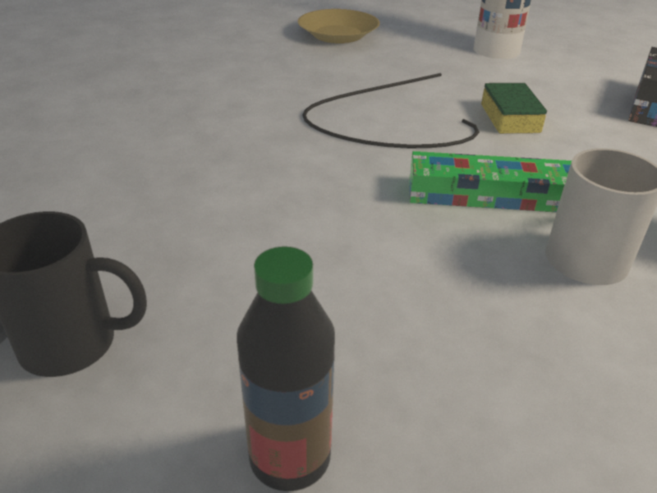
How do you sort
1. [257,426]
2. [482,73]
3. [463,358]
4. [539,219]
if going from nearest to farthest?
[257,426], [463,358], [539,219], [482,73]

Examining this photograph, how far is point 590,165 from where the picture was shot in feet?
1.840

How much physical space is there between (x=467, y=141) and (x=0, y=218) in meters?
0.533

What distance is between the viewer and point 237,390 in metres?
0.452

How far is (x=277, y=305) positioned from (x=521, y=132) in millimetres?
570

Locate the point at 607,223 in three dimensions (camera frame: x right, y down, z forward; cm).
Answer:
(23.4, -1.9, 51.4)

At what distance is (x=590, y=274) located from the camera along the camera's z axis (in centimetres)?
54.8

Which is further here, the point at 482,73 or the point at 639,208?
the point at 482,73

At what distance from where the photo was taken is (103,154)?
0.723 metres

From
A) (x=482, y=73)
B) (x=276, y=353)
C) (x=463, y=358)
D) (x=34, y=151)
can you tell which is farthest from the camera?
(x=482, y=73)

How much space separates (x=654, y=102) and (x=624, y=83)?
14.5 cm

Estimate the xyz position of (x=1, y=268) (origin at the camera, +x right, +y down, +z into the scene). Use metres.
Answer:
(-0.240, 0.016, 0.450)

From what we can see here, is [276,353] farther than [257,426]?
No

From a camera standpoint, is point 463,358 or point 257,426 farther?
point 463,358

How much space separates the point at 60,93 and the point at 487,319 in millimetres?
668

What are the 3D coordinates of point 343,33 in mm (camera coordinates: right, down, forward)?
(26, -368, 1059)

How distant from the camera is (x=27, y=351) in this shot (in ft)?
1.454

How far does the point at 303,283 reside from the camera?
0.304 meters

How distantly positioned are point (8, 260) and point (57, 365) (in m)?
0.086

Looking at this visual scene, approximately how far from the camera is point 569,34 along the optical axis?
1089mm

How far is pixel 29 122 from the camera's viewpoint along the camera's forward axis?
0.782 metres

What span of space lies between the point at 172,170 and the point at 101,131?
141 mm

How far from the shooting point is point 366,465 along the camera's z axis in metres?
0.405
